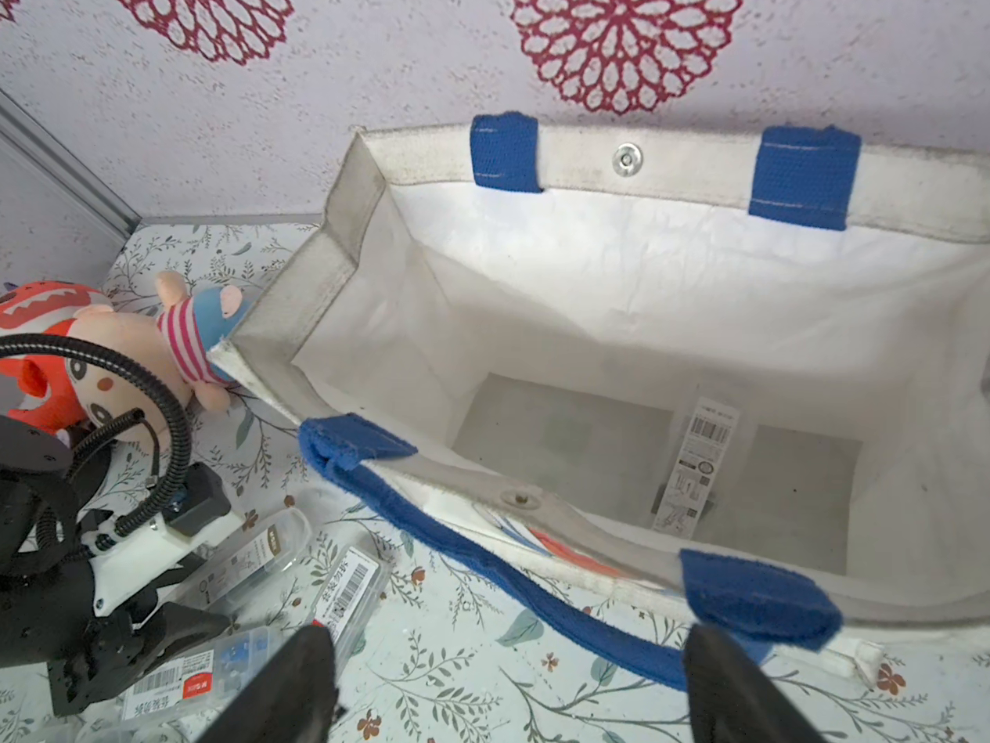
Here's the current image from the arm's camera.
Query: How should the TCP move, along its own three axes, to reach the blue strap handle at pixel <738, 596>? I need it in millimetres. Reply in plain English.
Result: Using the gripper's own axes, the move from the fingertips to the blue strap handle at pixel <738, 596> is 60mm right, 28mm down and 38mm forward.
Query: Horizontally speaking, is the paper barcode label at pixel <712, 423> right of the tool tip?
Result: Yes
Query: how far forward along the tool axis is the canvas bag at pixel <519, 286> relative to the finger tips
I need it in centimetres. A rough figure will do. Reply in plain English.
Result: Along the gripper's pointing direction, the canvas bag at pixel <519, 286> lies ahead of the fingertips by 24cm.
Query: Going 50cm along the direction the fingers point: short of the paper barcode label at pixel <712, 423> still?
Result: No
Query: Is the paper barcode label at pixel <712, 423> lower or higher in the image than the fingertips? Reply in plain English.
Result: The paper barcode label at pixel <712, 423> is higher in the image.
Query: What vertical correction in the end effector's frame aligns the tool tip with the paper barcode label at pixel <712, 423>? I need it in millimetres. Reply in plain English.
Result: The up/down move of the end effector in its own frame that lines it up with the paper barcode label at pixel <712, 423> is 84mm down.
